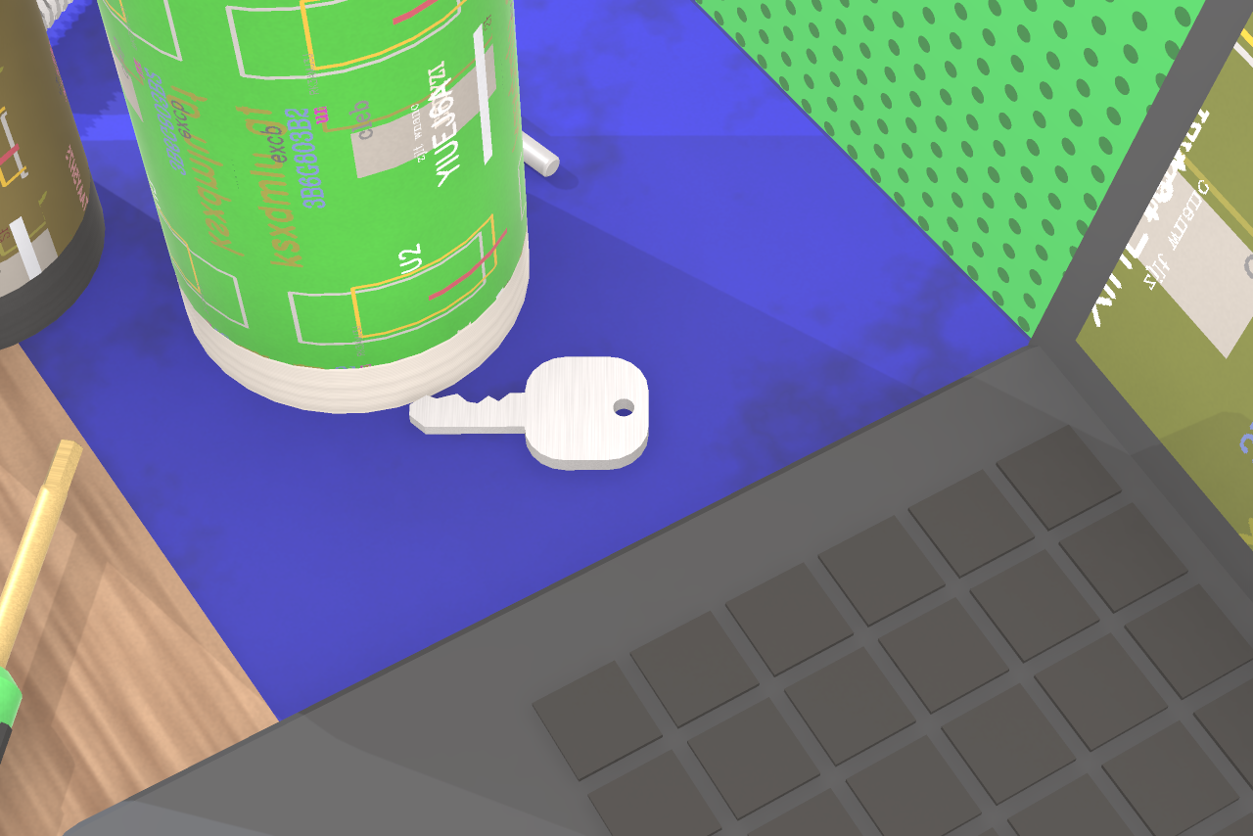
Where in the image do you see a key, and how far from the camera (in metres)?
[558, 413], 0.419 metres

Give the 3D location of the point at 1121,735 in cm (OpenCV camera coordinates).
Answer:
(8.3, 5.3, 37.2)

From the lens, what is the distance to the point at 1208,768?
36.8cm

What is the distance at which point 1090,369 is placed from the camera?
405 millimetres

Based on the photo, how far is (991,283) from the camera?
2.989 ft

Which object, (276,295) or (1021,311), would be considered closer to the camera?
(276,295)

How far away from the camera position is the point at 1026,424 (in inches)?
15.99

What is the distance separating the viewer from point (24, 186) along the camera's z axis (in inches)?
15.90

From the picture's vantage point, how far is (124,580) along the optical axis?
402mm

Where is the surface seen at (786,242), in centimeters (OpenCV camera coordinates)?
(3.2, -3.5, 44.5)

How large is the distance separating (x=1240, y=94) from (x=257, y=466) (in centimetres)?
18.8

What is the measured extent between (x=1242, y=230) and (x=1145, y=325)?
31 millimetres

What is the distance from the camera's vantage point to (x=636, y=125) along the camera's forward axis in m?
0.462

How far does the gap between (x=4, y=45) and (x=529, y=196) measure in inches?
4.47

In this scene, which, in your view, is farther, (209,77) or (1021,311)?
(1021,311)

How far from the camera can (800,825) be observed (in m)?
0.363

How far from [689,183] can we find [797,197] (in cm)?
2.2

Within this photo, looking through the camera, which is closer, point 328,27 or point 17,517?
point 328,27
